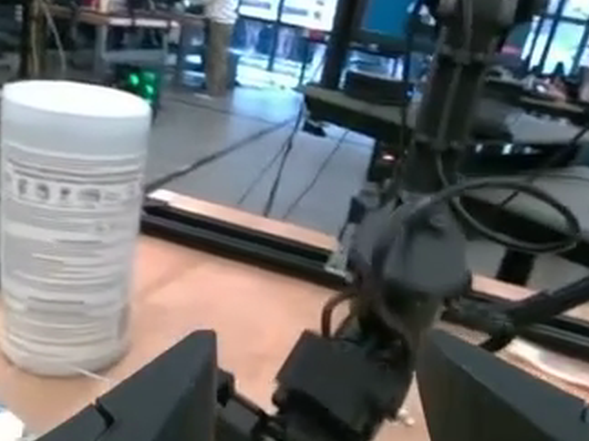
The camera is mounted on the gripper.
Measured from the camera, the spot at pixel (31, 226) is 40 centimeters away.
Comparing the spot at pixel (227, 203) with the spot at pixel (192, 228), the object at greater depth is the spot at pixel (227, 203).
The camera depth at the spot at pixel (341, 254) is 75 centimeters.
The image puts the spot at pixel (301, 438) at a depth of 32 centimeters.
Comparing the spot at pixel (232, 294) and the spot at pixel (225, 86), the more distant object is the spot at pixel (225, 86).
